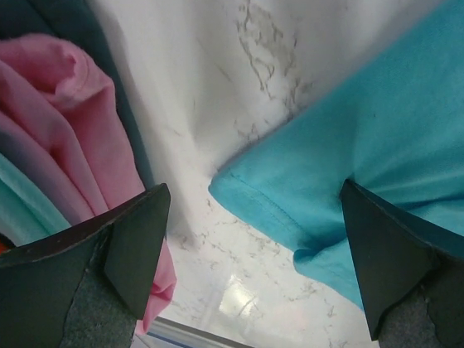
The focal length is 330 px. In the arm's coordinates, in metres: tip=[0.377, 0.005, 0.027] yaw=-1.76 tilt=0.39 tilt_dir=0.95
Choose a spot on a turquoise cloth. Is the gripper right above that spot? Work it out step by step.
Turquoise cloth: pixel (421, 127)
Where the gripper would land: (261, 177)
Error right in the picture ≈ 0.059 m
Error up in the picture ≈ 0.043 m
Picture right, in the arm's axes = (cos(yaw), sin(yaw)) = (cos(-1.76), sin(-1.76)) = (-0.188, -0.982)
Picture up, in the arm's axes = (-sin(yaw), cos(yaw)) = (0.982, -0.188)
Move = error right × picture right + error up × picture up = 0.059 × (-0.188, -0.982) + 0.043 × (0.982, -0.188) = (0.031, -0.066) m
Target = tip + move = (0.377, 0.005) + (0.031, -0.066) = (0.408, -0.061) m
Length of the move = √(0.031² + (-0.066)²) = 0.073 m
Lined up (within 0.02 m)? 0.073 ≥ 0.02, so no
